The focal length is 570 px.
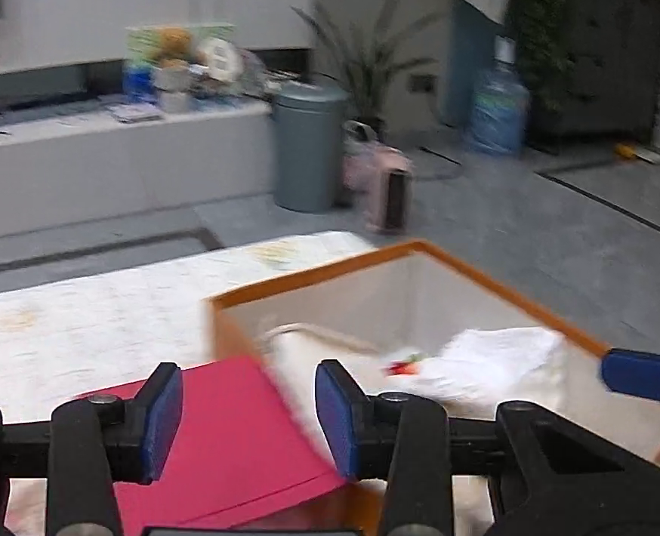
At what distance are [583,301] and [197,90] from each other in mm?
1374

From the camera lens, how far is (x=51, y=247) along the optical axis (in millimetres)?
1515

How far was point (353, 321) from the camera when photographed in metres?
0.47

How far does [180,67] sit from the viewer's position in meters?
1.70

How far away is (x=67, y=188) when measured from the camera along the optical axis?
1.57 m

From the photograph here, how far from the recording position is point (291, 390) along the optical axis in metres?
0.31

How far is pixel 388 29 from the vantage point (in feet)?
7.10

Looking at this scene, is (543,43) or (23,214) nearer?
(23,214)

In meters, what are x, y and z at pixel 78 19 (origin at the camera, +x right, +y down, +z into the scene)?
(-0.789, -0.802, 1.553)

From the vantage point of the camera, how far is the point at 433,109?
247.8 cm

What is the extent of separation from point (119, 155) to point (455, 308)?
140.5 centimetres

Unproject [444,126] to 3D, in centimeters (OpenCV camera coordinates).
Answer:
(54.5, -65.1, 254.3)

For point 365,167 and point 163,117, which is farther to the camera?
point 365,167

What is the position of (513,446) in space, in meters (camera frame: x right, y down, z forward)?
(0.031, 0.030, 0.088)

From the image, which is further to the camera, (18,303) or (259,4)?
(259,4)

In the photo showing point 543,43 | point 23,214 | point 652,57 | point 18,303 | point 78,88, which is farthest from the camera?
point 652,57

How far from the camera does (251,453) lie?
0.27 meters

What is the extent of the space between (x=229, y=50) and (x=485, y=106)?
1.18 m

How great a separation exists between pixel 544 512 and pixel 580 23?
8.850 feet

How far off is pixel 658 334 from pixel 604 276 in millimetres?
293

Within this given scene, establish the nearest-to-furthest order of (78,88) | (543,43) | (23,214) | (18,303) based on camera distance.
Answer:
(18,303) → (23,214) → (78,88) → (543,43)

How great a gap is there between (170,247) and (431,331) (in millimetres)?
1192

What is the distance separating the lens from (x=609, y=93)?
253.4 centimetres
